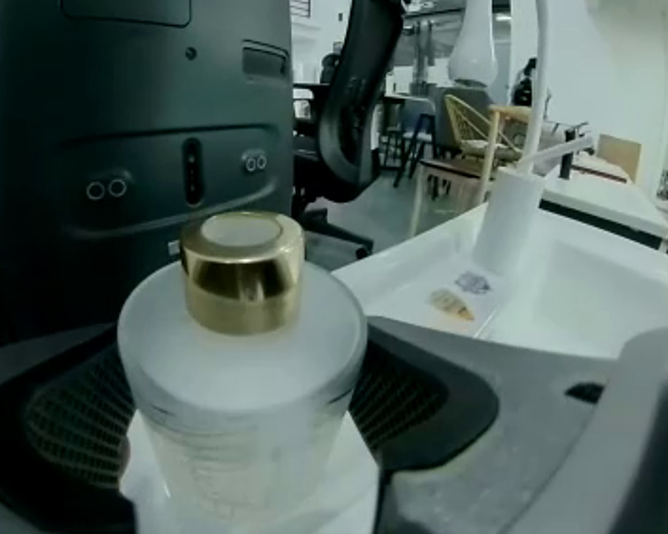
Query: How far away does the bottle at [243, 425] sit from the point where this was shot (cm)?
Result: 5.9 centimetres
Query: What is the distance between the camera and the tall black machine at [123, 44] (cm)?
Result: 18.1 centimetres
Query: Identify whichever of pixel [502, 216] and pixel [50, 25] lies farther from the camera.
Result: pixel [502, 216]
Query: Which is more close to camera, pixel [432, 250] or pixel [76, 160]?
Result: pixel [76, 160]
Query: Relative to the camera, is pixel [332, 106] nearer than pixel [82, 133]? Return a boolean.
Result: false
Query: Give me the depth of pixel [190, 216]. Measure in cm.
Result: 34.8 centimetres
